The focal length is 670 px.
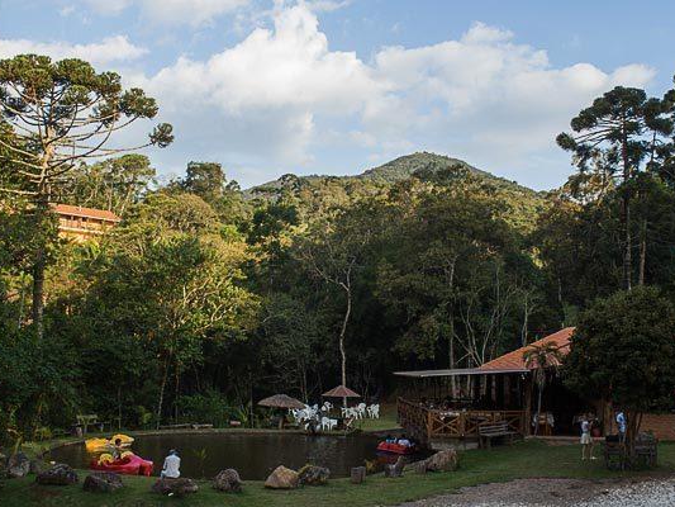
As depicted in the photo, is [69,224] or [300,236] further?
[69,224]

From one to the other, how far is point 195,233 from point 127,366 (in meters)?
14.3

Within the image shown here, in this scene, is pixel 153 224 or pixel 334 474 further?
pixel 153 224

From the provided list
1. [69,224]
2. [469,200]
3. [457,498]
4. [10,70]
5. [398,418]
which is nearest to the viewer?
[457,498]

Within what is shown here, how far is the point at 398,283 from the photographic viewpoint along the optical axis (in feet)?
107

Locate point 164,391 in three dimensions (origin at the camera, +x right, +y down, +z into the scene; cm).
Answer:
(-775, 614, 3002)

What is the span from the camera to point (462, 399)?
83.2 ft

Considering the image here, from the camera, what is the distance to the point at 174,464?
14.0 m

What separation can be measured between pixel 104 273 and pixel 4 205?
7062 mm

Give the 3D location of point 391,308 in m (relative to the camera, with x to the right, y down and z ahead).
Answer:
(2.86, 2.89, 35.14)

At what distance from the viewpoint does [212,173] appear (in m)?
70.4

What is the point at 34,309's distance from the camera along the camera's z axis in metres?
24.1

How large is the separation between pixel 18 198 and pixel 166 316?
812 centimetres

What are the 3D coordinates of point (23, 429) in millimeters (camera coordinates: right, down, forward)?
(-10020, 5596, 21454)

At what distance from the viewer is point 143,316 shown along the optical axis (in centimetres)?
2854

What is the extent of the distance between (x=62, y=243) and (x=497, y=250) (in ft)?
65.4

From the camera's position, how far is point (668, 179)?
41372mm

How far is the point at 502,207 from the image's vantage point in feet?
108

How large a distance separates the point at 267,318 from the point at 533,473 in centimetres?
2110

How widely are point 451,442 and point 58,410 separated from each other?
14.2 m

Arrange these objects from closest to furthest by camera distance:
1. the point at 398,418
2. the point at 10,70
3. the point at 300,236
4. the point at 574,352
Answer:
1. the point at 574,352
2. the point at 10,70
3. the point at 398,418
4. the point at 300,236

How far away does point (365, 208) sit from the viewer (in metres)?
39.7

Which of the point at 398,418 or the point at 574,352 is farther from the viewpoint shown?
the point at 398,418
